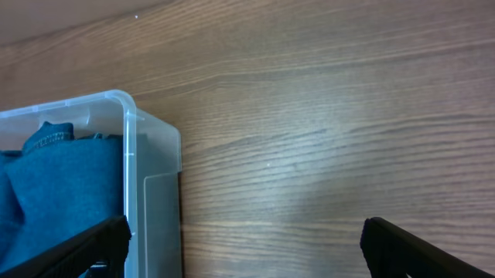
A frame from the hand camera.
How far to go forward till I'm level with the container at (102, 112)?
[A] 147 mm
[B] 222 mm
[B] 222 mm
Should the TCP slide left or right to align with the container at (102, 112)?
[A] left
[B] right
[A] left
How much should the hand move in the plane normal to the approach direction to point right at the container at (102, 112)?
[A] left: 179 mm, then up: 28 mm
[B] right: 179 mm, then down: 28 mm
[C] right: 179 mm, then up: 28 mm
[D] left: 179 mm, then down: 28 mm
[D] left: 179 mm, then down: 28 mm
